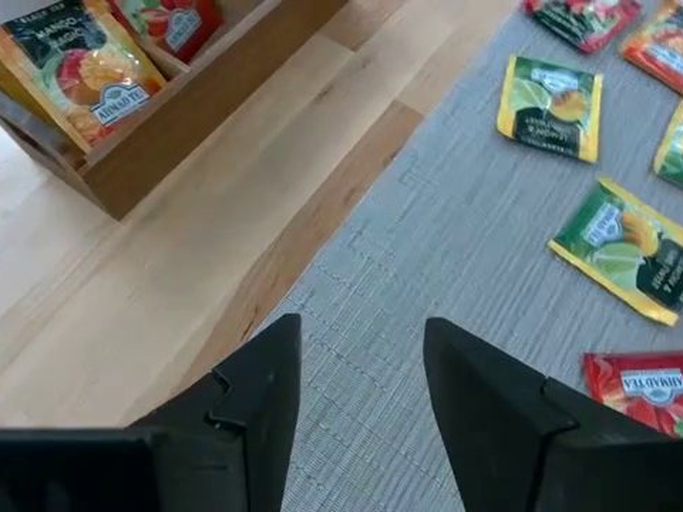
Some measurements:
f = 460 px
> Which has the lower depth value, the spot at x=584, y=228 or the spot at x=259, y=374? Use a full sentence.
Comparing how far the spot at x=584, y=228 and the spot at x=259, y=374 are from the camera, the nearer is the spot at x=259, y=374.
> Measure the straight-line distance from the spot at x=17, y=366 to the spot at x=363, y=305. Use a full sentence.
From the spot at x=17, y=366 to the spot at x=363, y=305 it is 17.8 centimeters.
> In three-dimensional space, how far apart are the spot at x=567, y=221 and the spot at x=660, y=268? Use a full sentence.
The estimated distance from the spot at x=660, y=268 to the spot at x=567, y=221 is 5.7 centimeters.
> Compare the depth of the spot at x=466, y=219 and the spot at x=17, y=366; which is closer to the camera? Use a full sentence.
Measured from the camera, the closer of the spot at x=466, y=219 and the spot at x=17, y=366 is the spot at x=17, y=366.
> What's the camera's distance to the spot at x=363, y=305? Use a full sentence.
The estimated depth of the spot at x=363, y=305 from the camera is 24.9 centimeters.
